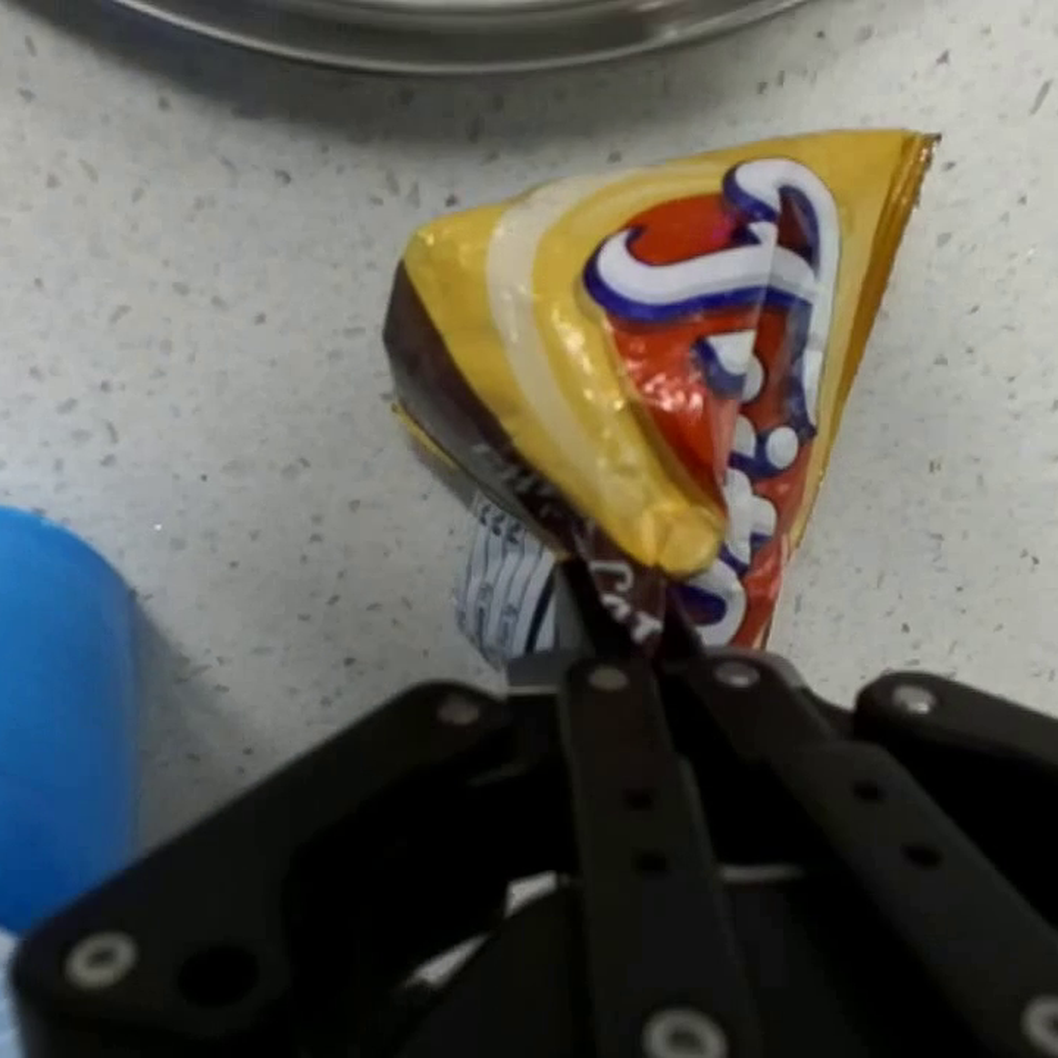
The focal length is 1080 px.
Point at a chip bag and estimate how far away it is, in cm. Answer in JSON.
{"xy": [632, 310], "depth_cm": 14.3}
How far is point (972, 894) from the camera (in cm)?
8.5
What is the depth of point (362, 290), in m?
0.202
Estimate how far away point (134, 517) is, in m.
0.219
